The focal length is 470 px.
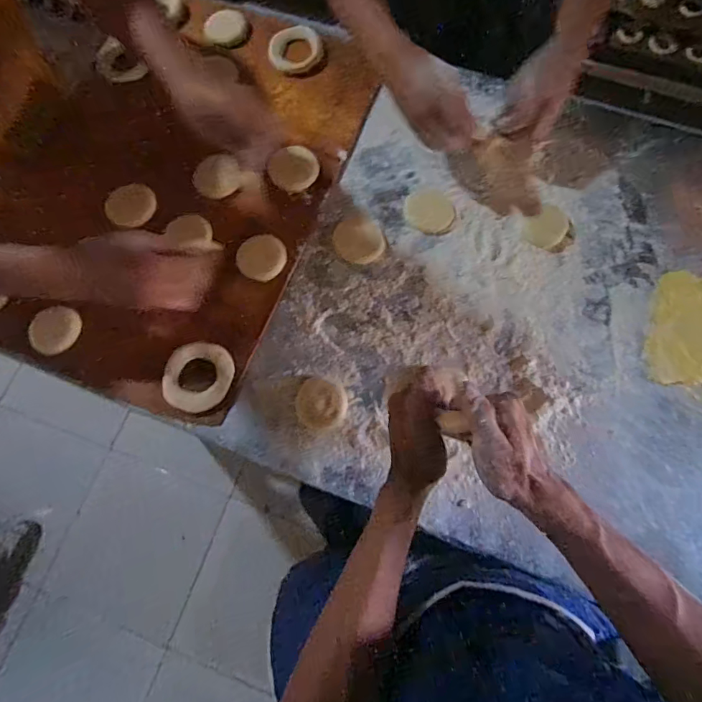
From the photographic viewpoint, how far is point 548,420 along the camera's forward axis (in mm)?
550

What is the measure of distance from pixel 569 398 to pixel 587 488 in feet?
0.327

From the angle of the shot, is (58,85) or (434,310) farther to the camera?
(58,85)

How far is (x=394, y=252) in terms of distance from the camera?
1.997 feet

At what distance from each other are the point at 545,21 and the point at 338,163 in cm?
34.8

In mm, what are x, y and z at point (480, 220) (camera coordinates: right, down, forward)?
(173, -176, 609)

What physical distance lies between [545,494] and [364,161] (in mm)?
484

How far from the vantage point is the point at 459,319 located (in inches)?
23.09

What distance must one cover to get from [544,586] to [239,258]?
0.506 meters

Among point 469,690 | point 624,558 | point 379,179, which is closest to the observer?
point 624,558

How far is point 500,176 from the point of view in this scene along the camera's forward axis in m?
0.623

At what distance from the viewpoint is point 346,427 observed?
0.555m

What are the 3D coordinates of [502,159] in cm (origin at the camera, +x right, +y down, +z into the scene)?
(21.0, -26.7, 62.4)

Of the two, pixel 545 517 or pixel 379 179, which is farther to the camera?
pixel 379 179

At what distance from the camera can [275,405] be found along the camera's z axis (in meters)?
0.562

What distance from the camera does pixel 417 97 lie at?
52.5 cm

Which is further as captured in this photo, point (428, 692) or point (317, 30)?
point (317, 30)

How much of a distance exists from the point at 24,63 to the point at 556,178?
2.434ft

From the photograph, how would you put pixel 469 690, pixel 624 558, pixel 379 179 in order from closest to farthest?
pixel 624 558 → pixel 469 690 → pixel 379 179

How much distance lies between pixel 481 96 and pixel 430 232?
9.89 inches

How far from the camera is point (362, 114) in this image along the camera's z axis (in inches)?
25.76

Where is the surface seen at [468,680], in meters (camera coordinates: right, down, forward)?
(0.099, 0.273, 0.419)

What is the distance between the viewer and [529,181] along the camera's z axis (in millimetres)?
616
